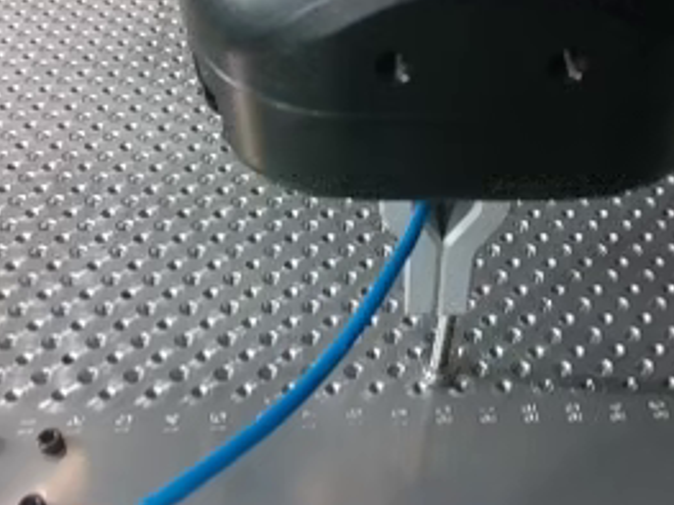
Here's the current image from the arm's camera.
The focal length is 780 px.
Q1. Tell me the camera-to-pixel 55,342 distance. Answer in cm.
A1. 37.7

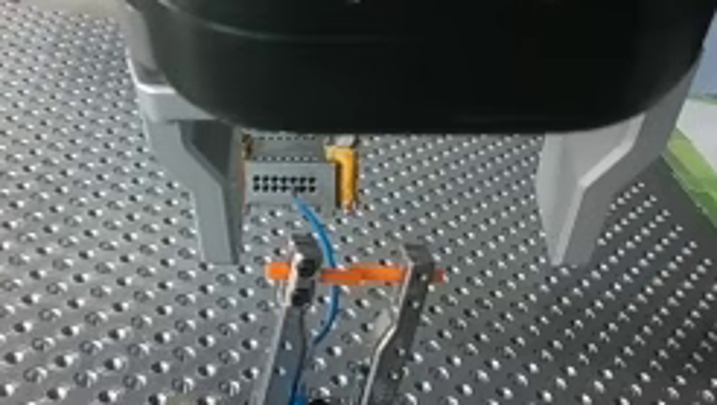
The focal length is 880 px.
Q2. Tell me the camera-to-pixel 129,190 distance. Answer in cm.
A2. 50.2

